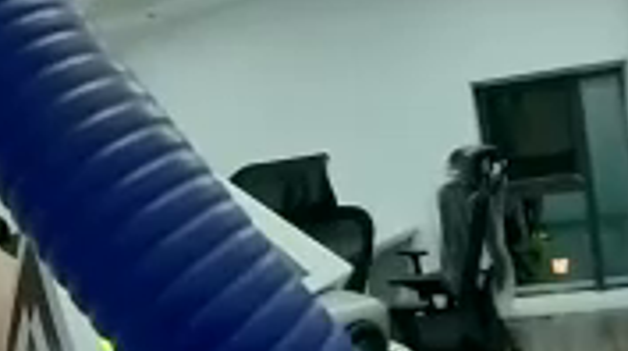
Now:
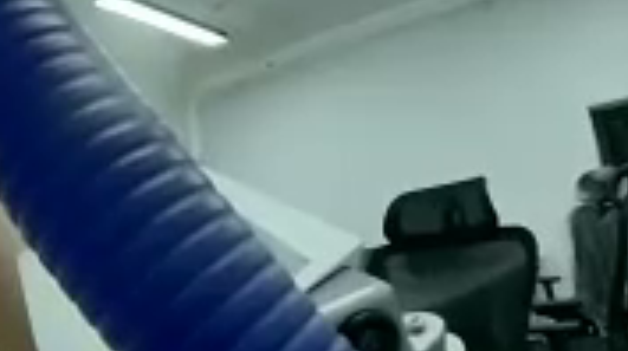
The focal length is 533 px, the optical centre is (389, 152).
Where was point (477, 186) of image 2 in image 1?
[319, 163]
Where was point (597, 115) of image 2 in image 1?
[480, 91]
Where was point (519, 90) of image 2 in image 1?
[404, 60]
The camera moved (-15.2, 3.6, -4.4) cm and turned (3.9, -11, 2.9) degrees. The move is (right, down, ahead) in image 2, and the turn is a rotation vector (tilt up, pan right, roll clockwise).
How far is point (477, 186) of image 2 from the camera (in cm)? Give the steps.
Match in image 1: (319, 163)
Lens distortion: small
Without the rotation = (319, 163) rotated by (-3.9, 11, -2.9) degrees = (423, 200)
Parallax in x = 423 - 477 = -54 px
Pixels from centre = 423 - 389 = 34 px
Depth = (focal length * move right - pixels from centre * move ahead) / parallax = (533 * (-15.2) - 34 * (-4.4)) / (-54) = (-8101.6 - (-149.6)) / (-54) = -7952 / (-54) = 147.3 cm
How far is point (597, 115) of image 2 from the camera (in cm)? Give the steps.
Match in image 1: (480, 91)
Lens distortion: too large to triangulate
Depth: about 391.6 cm
